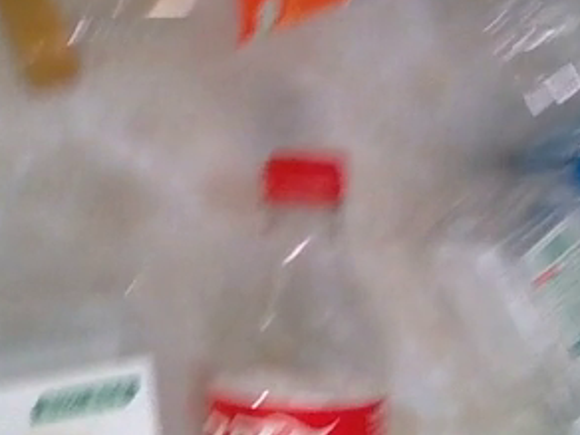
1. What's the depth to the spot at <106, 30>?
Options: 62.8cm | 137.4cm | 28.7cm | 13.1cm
28.7cm
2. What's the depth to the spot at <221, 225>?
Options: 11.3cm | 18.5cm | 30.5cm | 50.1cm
30.5cm
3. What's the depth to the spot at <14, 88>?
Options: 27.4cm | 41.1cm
27.4cm
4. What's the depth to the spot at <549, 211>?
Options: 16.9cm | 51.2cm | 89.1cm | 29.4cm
29.4cm
